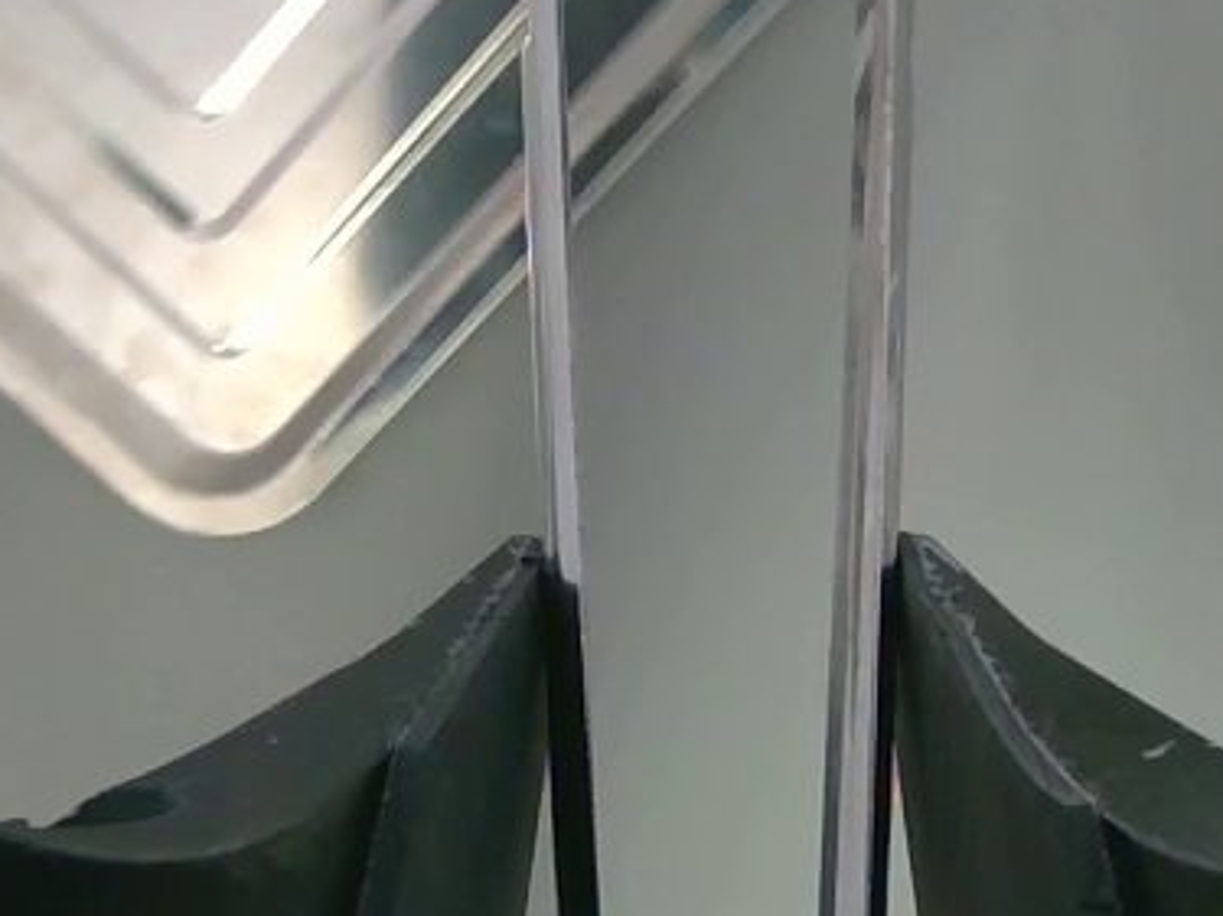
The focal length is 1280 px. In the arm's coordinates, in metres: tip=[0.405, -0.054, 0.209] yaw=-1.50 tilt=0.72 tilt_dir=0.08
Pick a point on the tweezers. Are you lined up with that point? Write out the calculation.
Tweezers: pixel (869, 145)
Going straight down, the gripper lands at: (732, 366)
Gap right in the image ≈ 0.035 m
Gap up in the image ≈ 0.057 m
Image right, in the arm's axes = (cos(yaw), sin(yaw)) = (cos(-1.50), sin(-1.50)) = (0.071, -0.997)
Image up, in the arm's axes = (-sin(yaw), cos(yaw)) = (0.997, 0.071)
Move = gap right × image right + gap up × image up = 0.035 × (0.071, -0.997) + 0.057 × (0.997, 0.071) = (0.059, -0.031) m
Goal = tip + move = (0.405, -0.054) + (0.059, -0.031) = (0.464, -0.085) m
Distance to move = √(0.059² + (-0.031)²) = 0.067 m
Lined up (within 0.02 m)? 0.067 ≥ 0.02, so no
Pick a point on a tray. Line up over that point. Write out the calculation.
Tray: pixel (44, 109)
Going straight down, the gripper lands at: (732, 366)
Gap right in the image ≈ -0.180 m
Gap up in the image ≈ 0.068 m
Image right, in the arm's axes = (cos(yaw), sin(yaw)) = (cos(-1.50), sin(-1.50)) = (0.071, -0.997)
Image up, in the arm's axes = (-sin(yaw), cos(yaw)) = (0.997, 0.071)
Move = gap right × image right + gap up × image up = -0.180 × (0.071, -0.997) + 0.068 × (0.997, 0.071) = (0.055, 0.184) m
Goal = tip + move = (0.405, -0.054) + (0.055, 0.184) = (0.460, 0.130) m
Distance to move = √(0.055² + 0.184²) = 0.192 m
Lined up before moving (within 0.02 m)? 0.192 ≥ 0.02, so no
